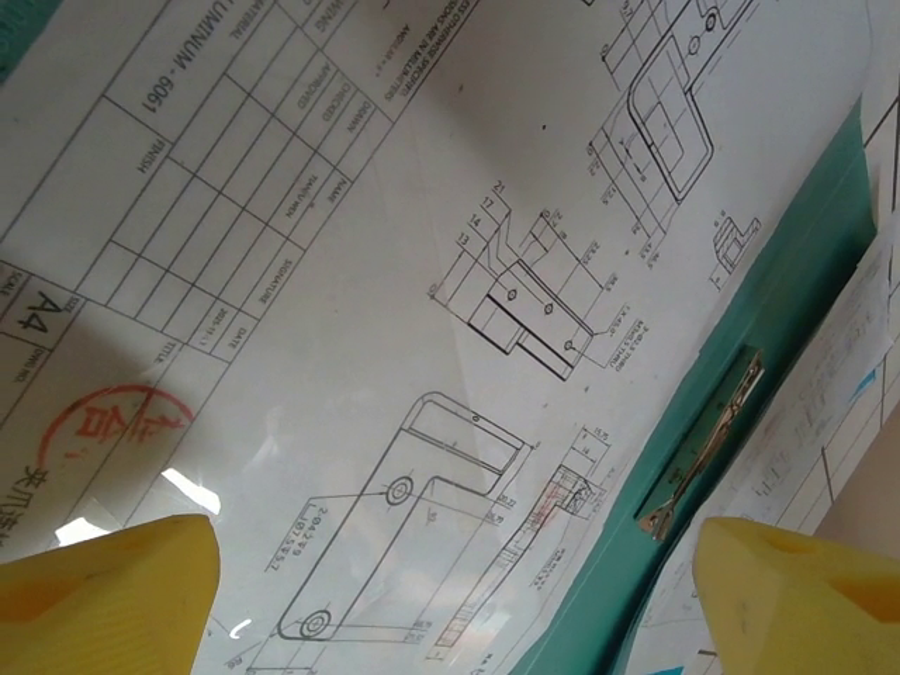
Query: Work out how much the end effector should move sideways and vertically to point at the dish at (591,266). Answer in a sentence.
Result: I'd need a view that shows the dish, and this one doesn't.
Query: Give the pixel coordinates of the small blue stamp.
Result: I can't tell, because I don't see any small blue stamp.
